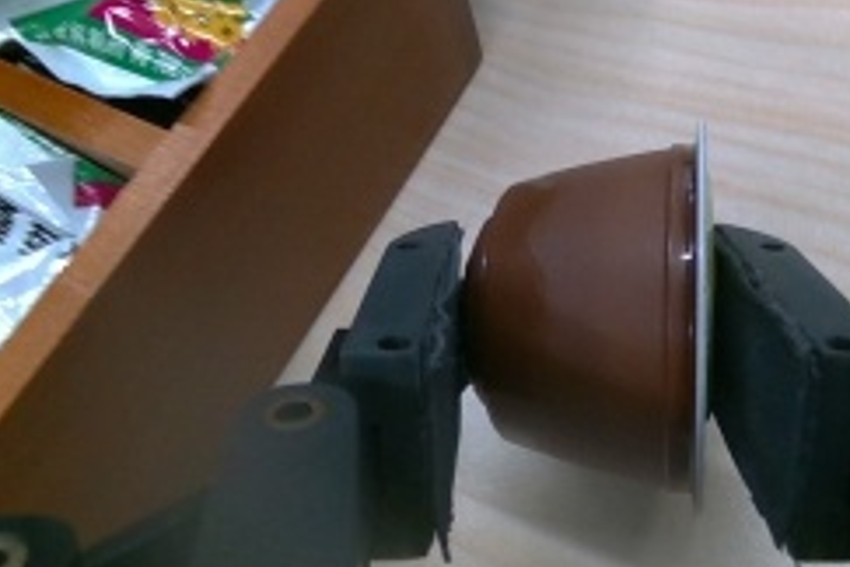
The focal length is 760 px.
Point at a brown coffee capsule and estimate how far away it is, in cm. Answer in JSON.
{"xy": [589, 330], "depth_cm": 8.5}
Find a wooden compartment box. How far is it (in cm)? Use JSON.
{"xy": [250, 222], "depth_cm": 12.2}
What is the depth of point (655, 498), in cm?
12.6
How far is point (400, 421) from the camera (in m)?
0.072
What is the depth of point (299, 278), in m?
0.140
